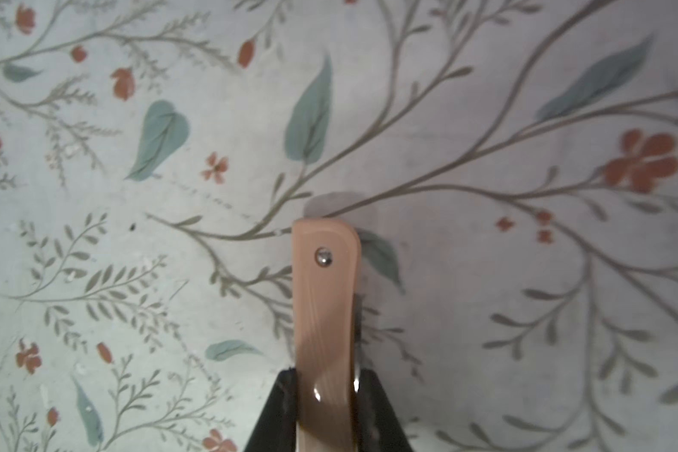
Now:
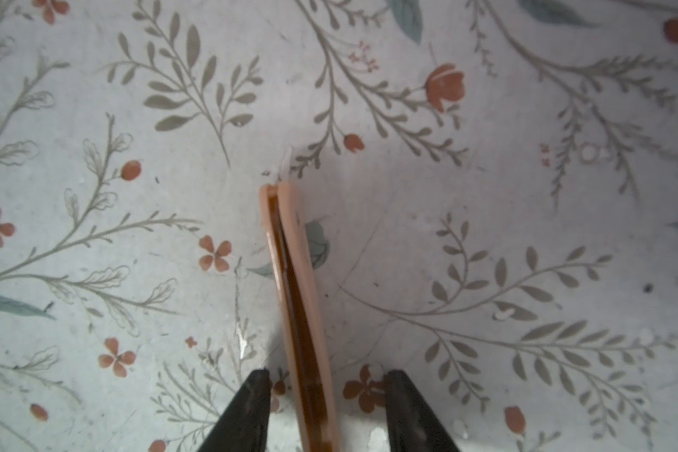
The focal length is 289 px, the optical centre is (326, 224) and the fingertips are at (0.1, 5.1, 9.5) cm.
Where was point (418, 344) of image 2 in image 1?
[38, 314]
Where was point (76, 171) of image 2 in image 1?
out of view
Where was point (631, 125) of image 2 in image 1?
[81, 122]
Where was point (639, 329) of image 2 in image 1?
[142, 259]
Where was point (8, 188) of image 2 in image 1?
out of view
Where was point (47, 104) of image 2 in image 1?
out of view
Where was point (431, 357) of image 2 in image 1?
[47, 321]
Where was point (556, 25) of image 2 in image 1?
[25, 80]
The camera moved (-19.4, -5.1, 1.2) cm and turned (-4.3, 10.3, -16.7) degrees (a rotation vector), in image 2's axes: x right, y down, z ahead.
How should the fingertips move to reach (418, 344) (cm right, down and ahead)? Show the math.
Same point in image 1: (38, 314)
Lens distortion: small
With the camera's turn undone = (38, 314) rotated by (4.3, -10.3, 16.7) degrees = (-100, 195)
Disparity in x = -100 - 418 = -518 px
Pixels from centre = -100 - 326 = -426 px
Depth = (focal length × move right - pixels from centre × move ahead) / disparity = (289 × (-19.4) - (-426) × 1.2) / (-518) = (-5606.6 - (-511.2)) / (-518) = -5095.4 / (-518) = 9.8 cm
Right of the camera ≈ 3.2 cm
Down from the camera ≈ 3.8 cm
From the fingertips = (right, down, depth) - fingertips = (3.2, 3.8, 9.8) - (0.1, 5.1, 9.5) = (3.1, -1.3, 0.3) cm
Between the fingers? maybe
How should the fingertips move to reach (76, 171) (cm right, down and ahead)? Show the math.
Same point in image 1: out of view, so can't triangulate
Estimated depth ≈ 10.2 cm
Right of the camera = (x - centre x) × depth / focal length = (76 - 326) × 10.2 / 289 = -8.8 cm
Down from the camera = (y - centre y) × depth / focal length = (171 - 224) × 10.2 / 289 = -1.9 cm
From the fingertips = (right, down, depth) - fingertips = (-8.8, -1.9, 10.2) - (0.1, 5.1, 9.5) = (-8.9, -7.0, 0.7) cm
Between the fingers? no
